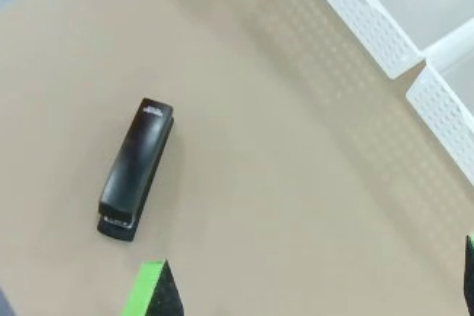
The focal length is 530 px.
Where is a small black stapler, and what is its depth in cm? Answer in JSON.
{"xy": [135, 168], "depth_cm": 40.2}
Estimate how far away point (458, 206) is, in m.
0.515
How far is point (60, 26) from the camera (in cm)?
49.2
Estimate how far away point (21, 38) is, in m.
0.476
